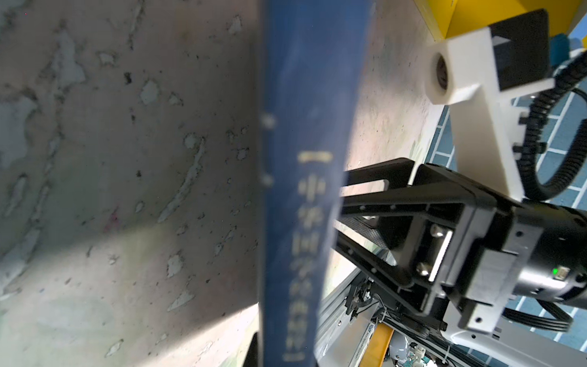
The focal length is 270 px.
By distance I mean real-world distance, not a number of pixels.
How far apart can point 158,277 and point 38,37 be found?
9.3 centimetres

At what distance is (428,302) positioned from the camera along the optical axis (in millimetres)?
136

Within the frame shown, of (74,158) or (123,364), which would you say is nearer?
(74,158)

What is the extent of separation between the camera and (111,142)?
0.289 ft

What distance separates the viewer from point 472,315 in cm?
13.0

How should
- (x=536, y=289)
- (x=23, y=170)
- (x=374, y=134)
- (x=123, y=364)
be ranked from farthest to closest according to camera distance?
(x=374, y=134), (x=536, y=289), (x=123, y=364), (x=23, y=170)

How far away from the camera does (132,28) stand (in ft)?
0.28

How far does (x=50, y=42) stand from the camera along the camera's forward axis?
70 millimetres

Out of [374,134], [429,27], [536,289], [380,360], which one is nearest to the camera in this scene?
[536,289]

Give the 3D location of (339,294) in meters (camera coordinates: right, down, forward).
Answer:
(0.069, 0.161, 0.414)

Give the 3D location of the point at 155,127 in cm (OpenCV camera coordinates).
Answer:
(-5.3, -2.0, 9.8)

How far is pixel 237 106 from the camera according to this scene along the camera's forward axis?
0.416ft

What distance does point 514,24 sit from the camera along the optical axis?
0.436ft

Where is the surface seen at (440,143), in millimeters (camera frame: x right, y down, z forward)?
(384, -96, 729)

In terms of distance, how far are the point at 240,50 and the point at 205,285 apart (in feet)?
0.38

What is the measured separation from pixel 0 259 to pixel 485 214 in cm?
18.5

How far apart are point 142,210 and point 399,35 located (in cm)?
28.2

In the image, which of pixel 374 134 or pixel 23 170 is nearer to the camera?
pixel 23 170

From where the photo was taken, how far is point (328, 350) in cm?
47.0

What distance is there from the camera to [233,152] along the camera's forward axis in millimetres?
133

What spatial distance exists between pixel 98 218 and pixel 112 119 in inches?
1.32

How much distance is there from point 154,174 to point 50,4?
0.06 meters

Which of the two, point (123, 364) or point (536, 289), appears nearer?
point (123, 364)
